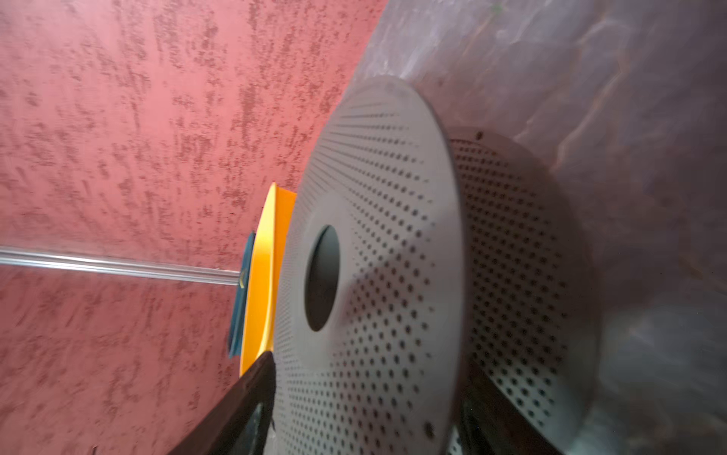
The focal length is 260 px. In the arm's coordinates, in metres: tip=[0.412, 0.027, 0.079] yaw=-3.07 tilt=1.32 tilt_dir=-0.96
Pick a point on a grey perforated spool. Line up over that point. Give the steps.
Grey perforated spool: at (393, 189)
Where the gripper would land: (356, 367)
Offset right in the picture ~ 0.037 m
Offset up in the picture ~ 0.051 m
Picture right, in the arm's axes = (cos(yaw), sin(yaw)) = (cos(-3.07), sin(-3.07)) = (-0.997, -0.072)
Picture up, in the arm's axes = (-sin(yaw), cos(yaw)) = (0.072, -0.997)
Move = offset right * picture right + offset up * picture up = 0.037 * (-0.997, -0.072) + 0.051 * (0.072, -0.997) = (-0.033, -0.054) m
New position = tip + move = (0.412, 0.027) + (-0.033, -0.054) = (0.379, -0.027) m
Length of the move = sqrt((-0.033)**2 + (-0.054)**2) = 0.063 m
Lined up before the move (within 0.02 m)? 0.063 >= 0.02, so no
